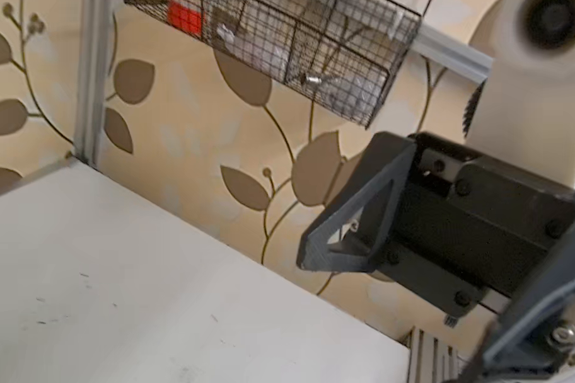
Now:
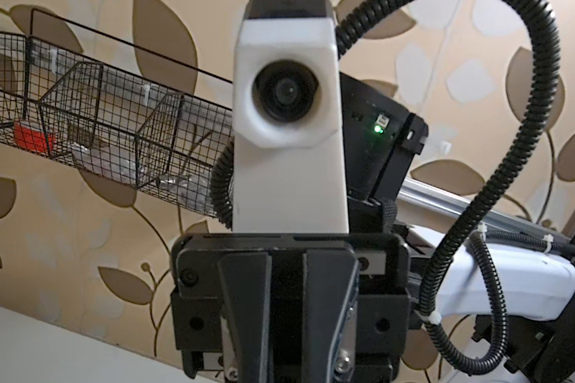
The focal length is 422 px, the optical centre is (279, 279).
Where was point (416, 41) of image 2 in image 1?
out of view
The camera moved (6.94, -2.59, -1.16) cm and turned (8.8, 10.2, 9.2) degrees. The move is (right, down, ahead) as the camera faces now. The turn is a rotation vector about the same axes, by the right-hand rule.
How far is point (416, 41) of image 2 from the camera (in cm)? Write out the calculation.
In image 1: out of view, so can't triangulate
Estimated depth ≈ 59.7 cm
